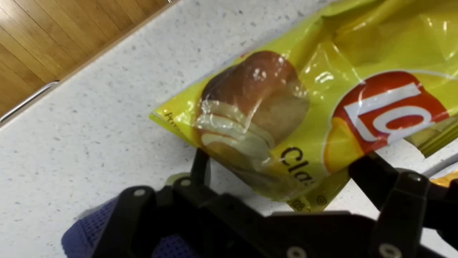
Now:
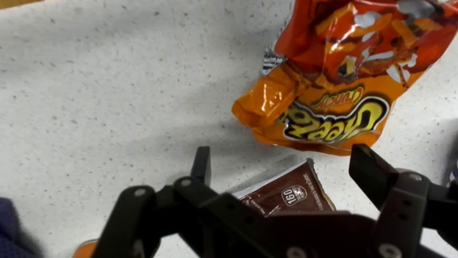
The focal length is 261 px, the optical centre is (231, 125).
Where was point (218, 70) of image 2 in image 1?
out of view
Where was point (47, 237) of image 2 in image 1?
hidden
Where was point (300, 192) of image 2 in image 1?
out of view
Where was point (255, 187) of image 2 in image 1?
out of view
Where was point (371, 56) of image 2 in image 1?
out of view
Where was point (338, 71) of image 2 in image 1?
out of view
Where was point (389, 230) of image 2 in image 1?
on the gripper
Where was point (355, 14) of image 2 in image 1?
out of view
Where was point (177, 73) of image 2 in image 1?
out of view
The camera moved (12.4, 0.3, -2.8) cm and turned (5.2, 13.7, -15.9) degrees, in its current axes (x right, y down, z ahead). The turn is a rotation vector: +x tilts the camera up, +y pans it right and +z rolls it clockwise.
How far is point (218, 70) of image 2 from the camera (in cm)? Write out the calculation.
In image 1: out of view, so can't triangulate
Depth by eye: about 17.1 cm
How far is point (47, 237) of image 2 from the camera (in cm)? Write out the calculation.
In image 1: hidden, so can't triangulate
Depth by eye: about 24.0 cm
